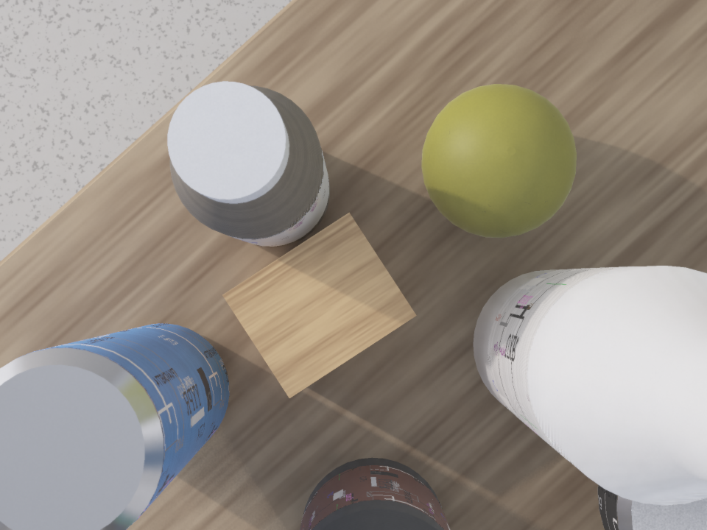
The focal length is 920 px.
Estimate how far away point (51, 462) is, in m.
0.234
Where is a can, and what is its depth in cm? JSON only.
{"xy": [104, 425], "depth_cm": 23.4}
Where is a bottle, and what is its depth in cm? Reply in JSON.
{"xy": [248, 164], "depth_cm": 23.2}
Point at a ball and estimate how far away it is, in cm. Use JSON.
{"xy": [498, 160], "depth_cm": 31.3}
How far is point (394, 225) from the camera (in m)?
0.369
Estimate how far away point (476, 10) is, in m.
0.370
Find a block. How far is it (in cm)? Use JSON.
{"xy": [319, 305], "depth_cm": 31.9}
